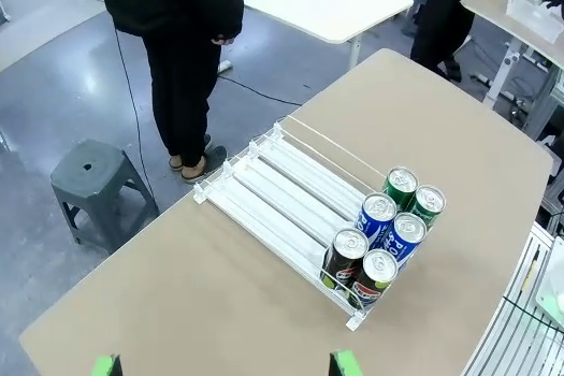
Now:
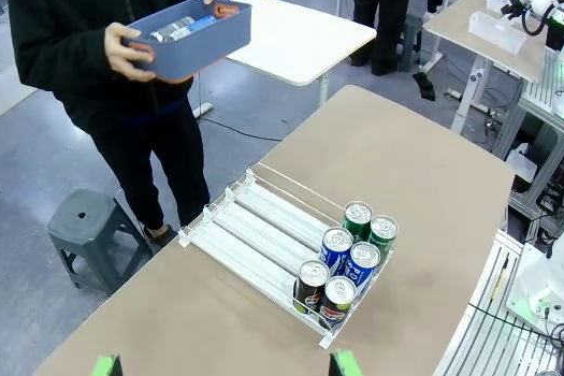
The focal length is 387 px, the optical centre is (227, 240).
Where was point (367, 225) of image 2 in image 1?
[411, 194]
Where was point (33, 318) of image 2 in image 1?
[31, 273]
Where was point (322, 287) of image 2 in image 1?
[360, 260]
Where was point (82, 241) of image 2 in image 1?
[86, 194]
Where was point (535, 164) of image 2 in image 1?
[560, 158]
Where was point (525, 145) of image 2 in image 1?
[552, 138]
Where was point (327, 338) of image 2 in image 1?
[355, 319]
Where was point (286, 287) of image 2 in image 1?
[314, 257]
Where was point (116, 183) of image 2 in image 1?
[126, 136]
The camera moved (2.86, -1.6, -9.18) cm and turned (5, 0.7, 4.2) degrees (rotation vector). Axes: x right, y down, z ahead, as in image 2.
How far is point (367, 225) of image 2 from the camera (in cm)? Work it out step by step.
In image 1: (411, 194)
Lens distortion: too large to triangulate
Estimated depth ≈ 65.7 cm
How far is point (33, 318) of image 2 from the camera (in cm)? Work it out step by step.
In image 1: (31, 273)
Lens distortion: too large to triangulate
Estimated depth ≈ 170.0 cm
